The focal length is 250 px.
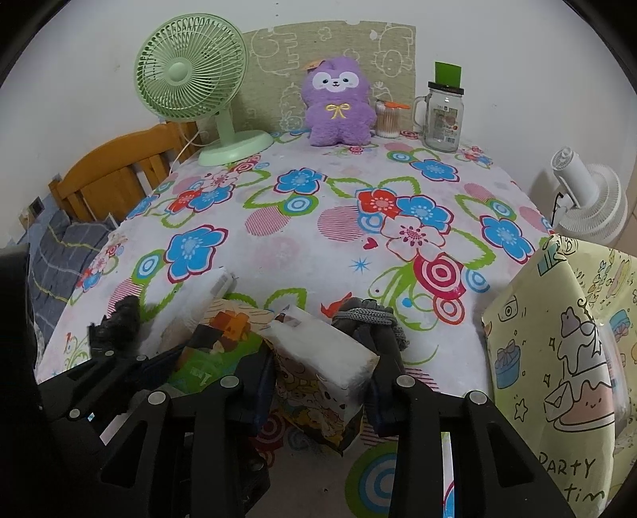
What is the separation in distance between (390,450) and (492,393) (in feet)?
0.267

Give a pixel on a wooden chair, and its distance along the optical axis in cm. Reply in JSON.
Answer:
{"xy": [116, 175], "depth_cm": 58.1}

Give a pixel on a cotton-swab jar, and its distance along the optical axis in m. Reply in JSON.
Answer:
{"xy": [386, 119], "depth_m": 0.416}

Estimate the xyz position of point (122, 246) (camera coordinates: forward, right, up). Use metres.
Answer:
(0.273, -0.283, 0.038)

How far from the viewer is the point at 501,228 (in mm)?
232

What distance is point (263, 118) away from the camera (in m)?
0.505

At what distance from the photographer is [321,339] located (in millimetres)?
91

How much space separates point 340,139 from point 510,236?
1.108 feet

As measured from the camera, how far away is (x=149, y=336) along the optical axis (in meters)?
0.179

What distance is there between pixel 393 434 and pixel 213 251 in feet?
0.778

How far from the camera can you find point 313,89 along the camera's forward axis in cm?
37.7

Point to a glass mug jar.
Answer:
(442, 119)

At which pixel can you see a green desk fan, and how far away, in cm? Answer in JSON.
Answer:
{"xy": [191, 80], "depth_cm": 25.8}

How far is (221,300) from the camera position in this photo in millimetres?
157

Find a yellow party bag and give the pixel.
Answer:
[557,351]

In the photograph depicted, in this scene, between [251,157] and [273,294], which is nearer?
[273,294]

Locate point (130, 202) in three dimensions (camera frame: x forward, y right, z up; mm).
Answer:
(668, -667, 255)

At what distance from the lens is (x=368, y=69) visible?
0.393 meters

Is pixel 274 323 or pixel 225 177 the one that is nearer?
pixel 274 323

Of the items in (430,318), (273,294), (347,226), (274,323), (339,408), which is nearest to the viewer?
(339,408)

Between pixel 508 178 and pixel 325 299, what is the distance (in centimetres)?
42.1

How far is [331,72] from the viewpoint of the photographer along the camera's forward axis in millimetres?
363

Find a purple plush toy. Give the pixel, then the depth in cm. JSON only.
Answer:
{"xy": [339, 104], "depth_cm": 36.9}
